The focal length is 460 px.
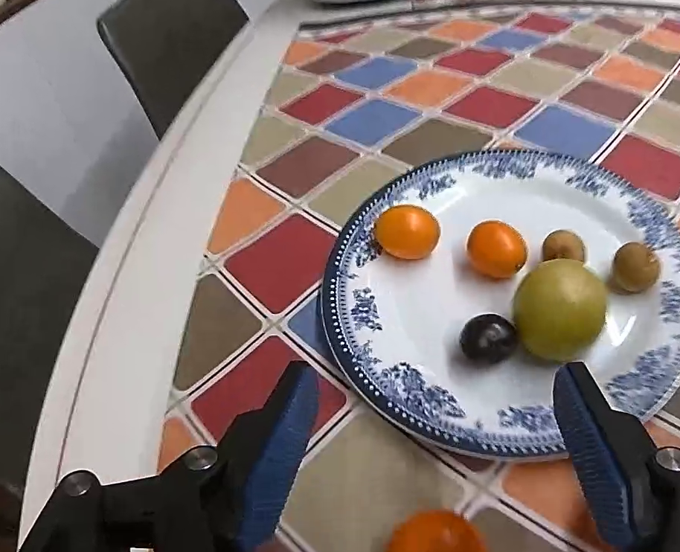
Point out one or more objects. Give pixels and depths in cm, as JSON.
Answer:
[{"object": "table", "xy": [91, 342], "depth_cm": 30.5}, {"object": "blue-rimmed plate", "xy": [381, 336], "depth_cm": 23.7}, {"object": "green pear", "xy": [559, 310], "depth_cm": 18.6}]

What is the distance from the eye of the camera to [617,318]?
0.693 ft

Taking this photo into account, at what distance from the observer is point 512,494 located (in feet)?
0.578

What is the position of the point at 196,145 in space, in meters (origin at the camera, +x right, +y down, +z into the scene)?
(-0.154, -0.132, 0.449)

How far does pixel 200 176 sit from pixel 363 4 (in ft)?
1.517

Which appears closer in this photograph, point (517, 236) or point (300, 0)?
point (517, 236)

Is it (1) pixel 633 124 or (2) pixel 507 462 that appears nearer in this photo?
(2) pixel 507 462

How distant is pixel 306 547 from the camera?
7.30 inches

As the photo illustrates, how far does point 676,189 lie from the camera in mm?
260

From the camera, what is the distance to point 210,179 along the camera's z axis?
0.396 meters

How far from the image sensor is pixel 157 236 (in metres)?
0.362

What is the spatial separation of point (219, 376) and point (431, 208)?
0.560ft

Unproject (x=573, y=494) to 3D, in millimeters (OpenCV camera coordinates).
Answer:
(98, 100, 167)

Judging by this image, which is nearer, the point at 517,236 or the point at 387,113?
the point at 517,236

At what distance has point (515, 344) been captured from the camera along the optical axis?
205 mm

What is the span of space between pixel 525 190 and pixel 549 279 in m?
0.115

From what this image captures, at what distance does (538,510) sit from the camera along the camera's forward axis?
16.8 cm

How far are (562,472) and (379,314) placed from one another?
0.413 feet
